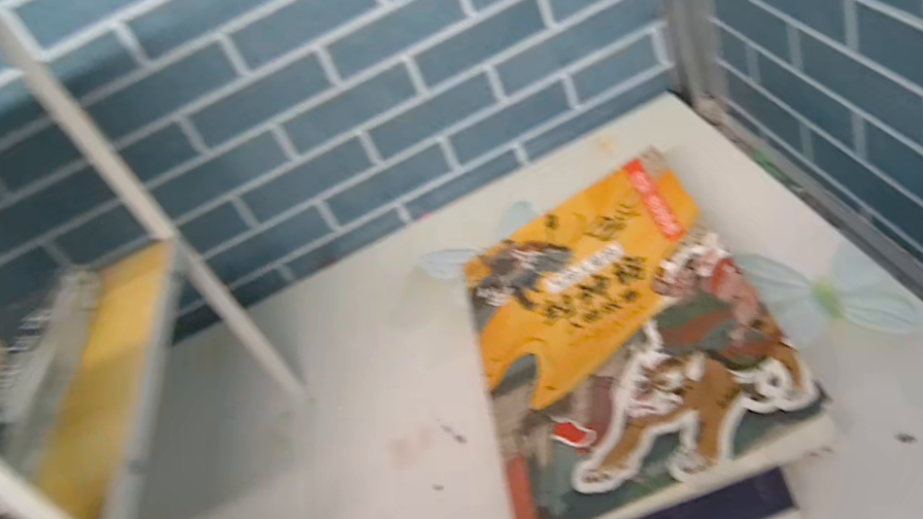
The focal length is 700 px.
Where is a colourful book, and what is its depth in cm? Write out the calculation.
Pixel: (652, 387)
Opposite edges: (488, 394), (755, 292)
Size in pixels = √((755 − 488)² + (394 − 292)²) = 286 px
Actual size ≈ 17.1 cm
Distance = focal length × actual size / size in pixels = 700 × 17.1 / 286 = 41.9 cm
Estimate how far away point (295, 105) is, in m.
0.602
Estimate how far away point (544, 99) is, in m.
0.655
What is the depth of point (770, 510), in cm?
34.0
